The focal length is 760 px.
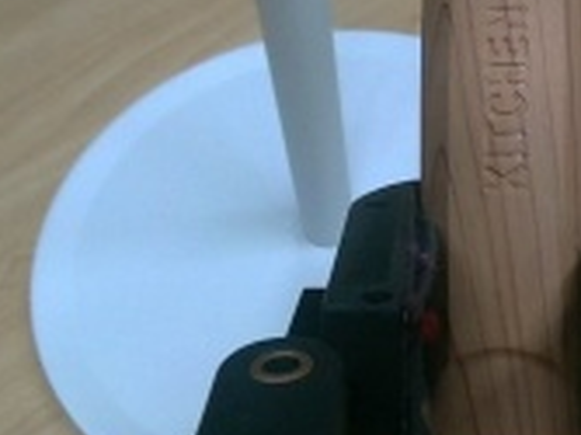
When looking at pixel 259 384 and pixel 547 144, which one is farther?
pixel 547 144

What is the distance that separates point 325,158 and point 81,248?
10.2 centimetres

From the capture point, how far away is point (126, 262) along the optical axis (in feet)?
0.93

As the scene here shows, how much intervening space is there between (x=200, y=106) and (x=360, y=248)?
248 mm

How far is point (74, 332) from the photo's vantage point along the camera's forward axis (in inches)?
10.64

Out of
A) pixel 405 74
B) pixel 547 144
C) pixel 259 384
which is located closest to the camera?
pixel 259 384

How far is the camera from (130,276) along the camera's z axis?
11.02 inches

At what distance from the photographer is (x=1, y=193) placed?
32.6cm

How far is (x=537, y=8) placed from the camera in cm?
9.3

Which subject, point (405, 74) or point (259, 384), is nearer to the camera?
point (259, 384)

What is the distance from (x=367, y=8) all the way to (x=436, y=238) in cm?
29.1

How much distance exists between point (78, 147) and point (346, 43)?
121mm

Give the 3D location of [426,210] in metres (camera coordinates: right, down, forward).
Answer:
(0.018, -0.001, 0.097)

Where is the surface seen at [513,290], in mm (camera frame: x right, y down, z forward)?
(28, 9, 90)

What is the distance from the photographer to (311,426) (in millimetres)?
64

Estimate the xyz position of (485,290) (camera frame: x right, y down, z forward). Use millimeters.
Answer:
(24, 9, 91)

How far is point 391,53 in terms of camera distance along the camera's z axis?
1.080 feet

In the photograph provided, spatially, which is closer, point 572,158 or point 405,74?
point 572,158

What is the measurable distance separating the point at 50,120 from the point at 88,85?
0.077 ft

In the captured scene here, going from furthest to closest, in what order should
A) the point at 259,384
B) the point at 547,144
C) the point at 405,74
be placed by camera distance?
1. the point at 405,74
2. the point at 547,144
3. the point at 259,384

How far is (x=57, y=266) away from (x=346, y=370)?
0.23 metres

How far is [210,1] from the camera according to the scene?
1.247 feet

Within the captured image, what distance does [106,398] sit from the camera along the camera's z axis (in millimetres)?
254
